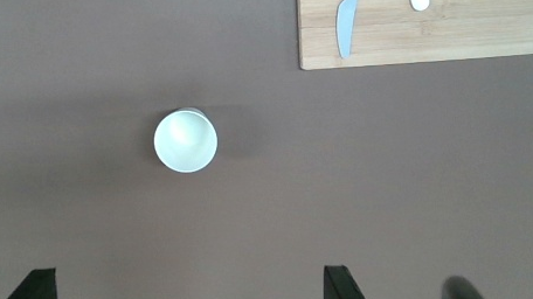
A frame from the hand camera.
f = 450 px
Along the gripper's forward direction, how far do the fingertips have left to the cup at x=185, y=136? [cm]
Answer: 44.3 centimeters
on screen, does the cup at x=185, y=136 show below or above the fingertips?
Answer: Above
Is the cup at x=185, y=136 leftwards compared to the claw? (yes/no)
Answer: Yes
